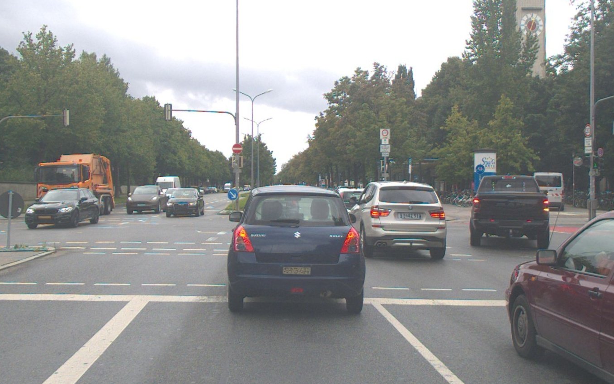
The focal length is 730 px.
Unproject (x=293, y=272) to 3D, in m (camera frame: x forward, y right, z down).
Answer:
(8.28, -0.16, 0.88)

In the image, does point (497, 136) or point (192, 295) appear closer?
point (192, 295)

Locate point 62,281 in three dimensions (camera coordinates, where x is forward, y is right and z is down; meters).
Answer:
(11.35, -3.85, 1.34)

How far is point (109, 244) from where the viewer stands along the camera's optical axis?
1865 cm

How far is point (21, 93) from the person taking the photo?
51.5m

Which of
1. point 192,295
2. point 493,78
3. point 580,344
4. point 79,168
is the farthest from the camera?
point 493,78

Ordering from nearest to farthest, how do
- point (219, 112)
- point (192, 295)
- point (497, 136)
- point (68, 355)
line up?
point (68, 355)
point (192, 295)
point (219, 112)
point (497, 136)

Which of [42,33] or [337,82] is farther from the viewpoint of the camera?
[337,82]

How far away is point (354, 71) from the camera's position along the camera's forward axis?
71.7 metres

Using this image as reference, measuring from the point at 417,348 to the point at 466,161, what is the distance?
51.8 m

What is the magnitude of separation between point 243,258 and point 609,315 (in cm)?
417

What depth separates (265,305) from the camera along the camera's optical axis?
30.0 feet

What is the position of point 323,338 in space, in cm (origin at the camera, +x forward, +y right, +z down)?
(749, 16, 142)

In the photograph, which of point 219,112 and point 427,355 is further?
point 219,112

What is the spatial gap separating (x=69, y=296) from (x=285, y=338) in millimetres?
3775

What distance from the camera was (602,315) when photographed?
5.30m

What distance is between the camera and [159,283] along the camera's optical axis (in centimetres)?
1111

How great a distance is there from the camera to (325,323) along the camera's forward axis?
26.9 feet

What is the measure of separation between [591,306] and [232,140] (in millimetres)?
37863

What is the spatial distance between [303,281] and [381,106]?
5073 cm

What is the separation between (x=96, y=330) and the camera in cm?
762

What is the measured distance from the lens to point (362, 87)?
6442cm

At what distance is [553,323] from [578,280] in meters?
0.63
